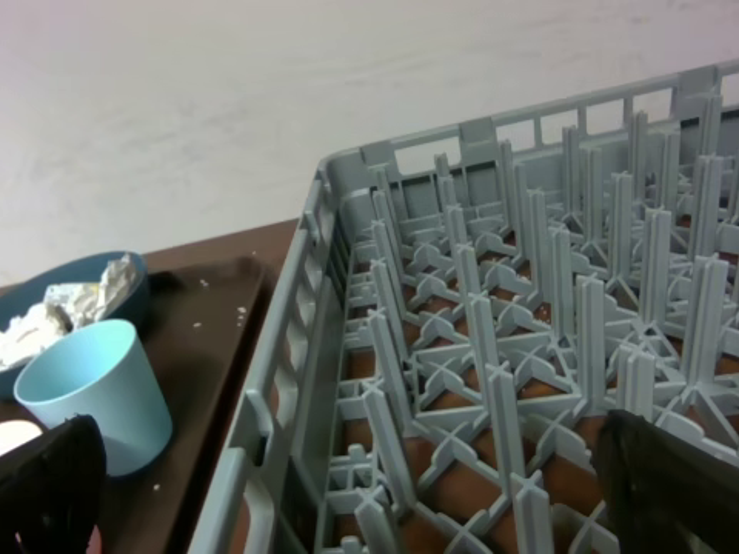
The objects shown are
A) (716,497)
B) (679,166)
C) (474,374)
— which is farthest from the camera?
(679,166)

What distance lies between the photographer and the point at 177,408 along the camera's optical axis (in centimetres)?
36.8

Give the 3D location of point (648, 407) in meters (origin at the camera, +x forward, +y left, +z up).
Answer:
(0.255, -0.138, -0.064)

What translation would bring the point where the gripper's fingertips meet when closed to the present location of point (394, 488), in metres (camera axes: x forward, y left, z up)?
(0.149, -0.018, -0.069)

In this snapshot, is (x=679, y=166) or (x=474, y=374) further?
(x=679, y=166)

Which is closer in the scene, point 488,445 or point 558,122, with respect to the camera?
point 488,445

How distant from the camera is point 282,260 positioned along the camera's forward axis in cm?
53.5

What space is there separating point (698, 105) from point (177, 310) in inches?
20.07

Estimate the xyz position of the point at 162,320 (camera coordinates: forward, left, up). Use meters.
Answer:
(0.483, 0.205, -0.043)

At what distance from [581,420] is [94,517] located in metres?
0.253

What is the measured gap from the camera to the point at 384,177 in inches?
19.12

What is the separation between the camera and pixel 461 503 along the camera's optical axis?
0.833 feet

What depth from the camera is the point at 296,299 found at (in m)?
0.298

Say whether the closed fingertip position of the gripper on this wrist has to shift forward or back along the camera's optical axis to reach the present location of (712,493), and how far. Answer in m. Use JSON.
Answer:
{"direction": "back", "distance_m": 0.027}

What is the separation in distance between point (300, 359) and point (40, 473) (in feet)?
0.687

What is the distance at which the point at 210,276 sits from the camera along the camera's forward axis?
0.538 m

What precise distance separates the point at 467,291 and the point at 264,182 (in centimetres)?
36.4

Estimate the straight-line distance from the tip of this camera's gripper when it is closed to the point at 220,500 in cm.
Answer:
10.4

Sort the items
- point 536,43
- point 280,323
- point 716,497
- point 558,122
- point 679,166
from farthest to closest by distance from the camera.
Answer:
1. point 536,43
2. point 558,122
3. point 679,166
4. point 280,323
5. point 716,497

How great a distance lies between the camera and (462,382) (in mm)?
307

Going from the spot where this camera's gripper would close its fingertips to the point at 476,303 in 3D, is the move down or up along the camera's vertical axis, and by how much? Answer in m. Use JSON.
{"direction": "up", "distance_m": 0.021}

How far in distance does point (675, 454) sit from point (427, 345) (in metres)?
0.281

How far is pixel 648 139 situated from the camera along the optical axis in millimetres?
432

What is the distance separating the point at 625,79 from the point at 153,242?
0.587 metres

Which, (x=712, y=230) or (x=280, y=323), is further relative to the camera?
(x=712, y=230)

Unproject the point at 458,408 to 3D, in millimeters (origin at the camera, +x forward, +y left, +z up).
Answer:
(295, -51, -77)

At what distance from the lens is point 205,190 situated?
1.971 ft
